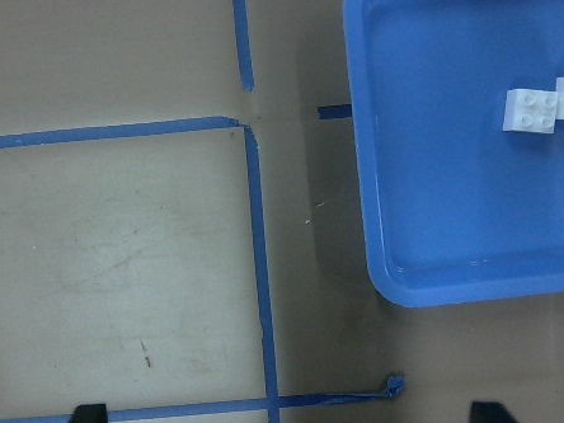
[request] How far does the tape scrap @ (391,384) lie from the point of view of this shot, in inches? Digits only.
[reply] 19.9
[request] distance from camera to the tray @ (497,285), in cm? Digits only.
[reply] 46.4
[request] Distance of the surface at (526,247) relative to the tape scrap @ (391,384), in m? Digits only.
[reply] 0.159
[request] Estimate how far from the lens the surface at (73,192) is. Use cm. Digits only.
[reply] 47.4
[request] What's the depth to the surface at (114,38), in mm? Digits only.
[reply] 461
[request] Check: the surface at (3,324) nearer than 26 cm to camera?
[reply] no
